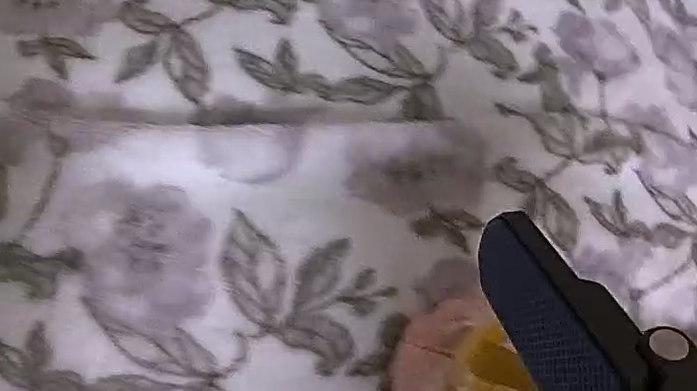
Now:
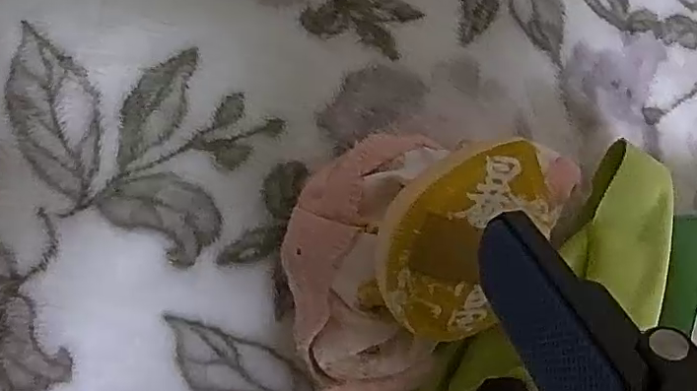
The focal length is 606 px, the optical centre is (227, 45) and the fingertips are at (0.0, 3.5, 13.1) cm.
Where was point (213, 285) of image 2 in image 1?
[342, 387]
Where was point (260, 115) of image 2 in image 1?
[383, 283]
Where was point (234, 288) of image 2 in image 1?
[355, 390]
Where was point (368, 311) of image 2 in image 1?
out of view
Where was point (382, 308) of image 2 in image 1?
out of view
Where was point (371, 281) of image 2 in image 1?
[448, 386]
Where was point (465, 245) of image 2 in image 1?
[505, 364]
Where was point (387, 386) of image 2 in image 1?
out of view
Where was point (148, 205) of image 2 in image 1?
[308, 334]
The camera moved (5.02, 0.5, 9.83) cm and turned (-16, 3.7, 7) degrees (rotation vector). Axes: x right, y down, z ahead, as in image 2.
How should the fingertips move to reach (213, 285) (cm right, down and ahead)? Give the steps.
Match in image 1: (342, 387)
Lens distortion: too large to triangulate
Estimated depth ≈ 15.7 cm
Right of the camera ≈ -0.4 cm
Down from the camera ≈ 6.6 cm
From the fingertips = (right, down, depth) - fingertips = (-0.4, 6.6, 15.7) - (0.0, 3.5, 13.1) = (-0.4, 3.1, 2.6) cm
Between the fingers? no
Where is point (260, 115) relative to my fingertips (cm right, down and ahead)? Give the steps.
Match in image 1: (383, 283)
Lens distortion: too large to triangulate
Estimated depth ≈ 17.0 cm
Right of the camera = (x - centre x) × depth / focal length = (260 - 227) × 17.0 / 606 = 0.9 cm
Down from the camera = (y - centre y) × depth / focal length = (115 - 45) × 17.0 / 606 = 2.0 cm
From the fingertips = (right, down, depth) - fingertips = (0.9, 2.0, 17.0) - (0.0, 3.5, 13.1) = (0.9, -1.5, 3.9) cm
Between the fingers? no
